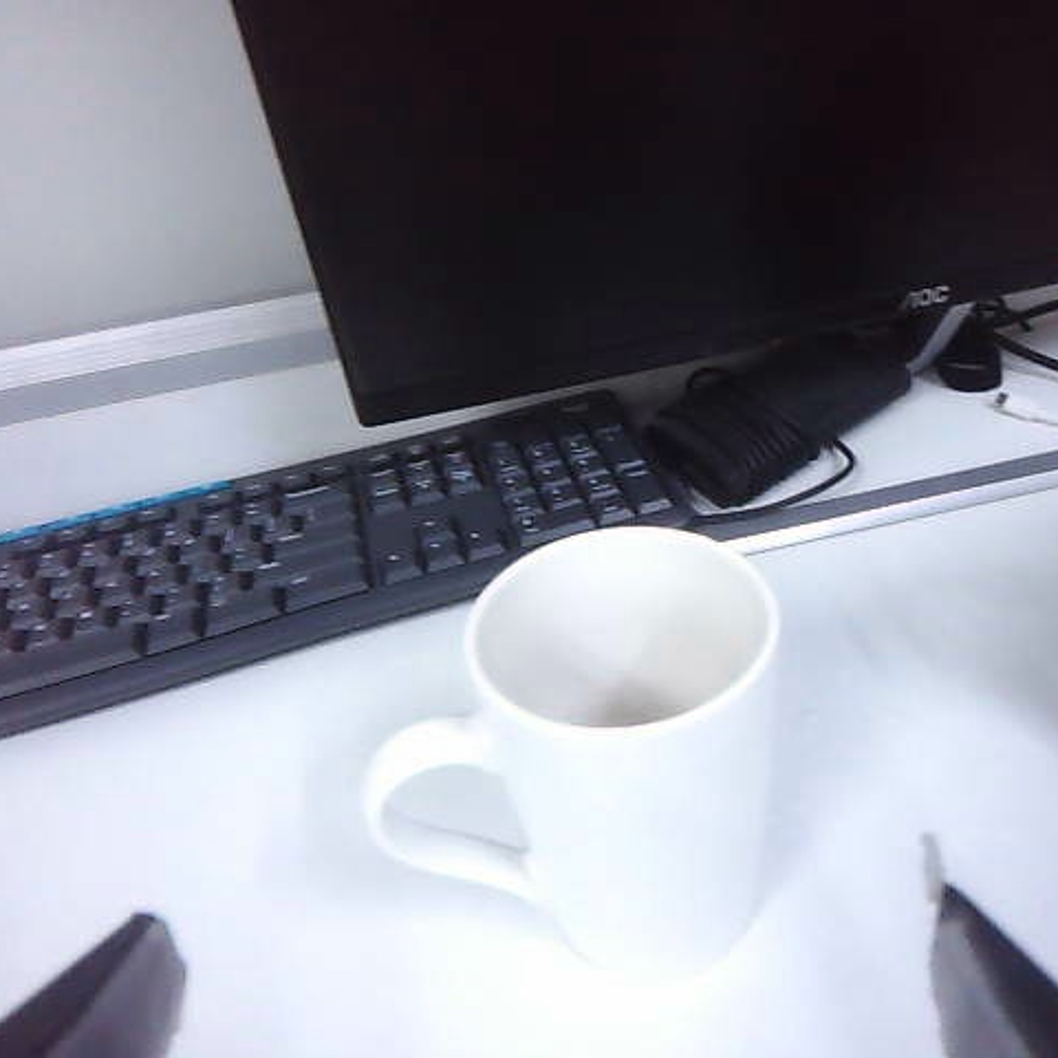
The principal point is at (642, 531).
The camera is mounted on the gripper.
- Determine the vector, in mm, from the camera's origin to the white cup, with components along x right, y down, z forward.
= (-7, 37, 315)
